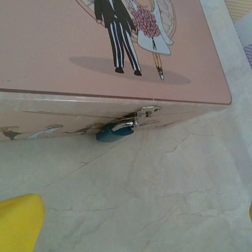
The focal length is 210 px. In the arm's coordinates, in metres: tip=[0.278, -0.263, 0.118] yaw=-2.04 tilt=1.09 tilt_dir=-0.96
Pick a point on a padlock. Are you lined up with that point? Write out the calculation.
Padlock: at (115, 132)
Going straight down, the gripper lands at: (62, 213)
Offset right in the picture ≈ 0.017 m
Offset up in the picture ≈ 0.060 m
Picture right, in the arm's axes = (cos(yaw), sin(yaw)) = (cos(-2.04), sin(-2.04)) = (-0.452, -0.892)
Picture up, in the arm's axes = (-sin(yaw), cos(yaw)) = (0.892, -0.452)
Move = offset right × picture right + offset up × picture up = 0.017 × (-0.452, -0.892) + 0.060 × (0.892, -0.452) = (0.046, -0.042) m
New position = tip + move = (0.278, -0.263) + (0.046, -0.042) = (0.324, -0.305) m
Distance to move = √(0.046² + (-0.042)²) = 0.062 m
Lined up (within 0.02 m)? 0.062 ≥ 0.02, so no
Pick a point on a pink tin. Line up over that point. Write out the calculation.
Pink tin: at (43, 47)
Going straight down, the gripper lands at: (62, 213)
Offset right in the picture ≈ -0.054 m
Offset up in the picture ≈ 0.068 m
Picture right, in the arm's axes = (cos(yaw), sin(yaw)) = (cos(-2.04), sin(-2.04)) = (-0.452, -0.892)
Picture up, in the arm's axes = (-sin(yaw), cos(yaw)) = (0.892, -0.452)
Move = offset right × picture right + offset up × picture up = -0.054 × (-0.452, -0.892) + 0.068 × (0.892, -0.452) = (0.085, 0.017) m
New position = tip + move = (0.278, -0.263) + (0.085, 0.017) = (0.363, -0.246) m
Distance to move = √(0.085² + 0.017²) = 0.087 m
Already lined up (within 0.02 m)? 0.087 ≥ 0.02, so no
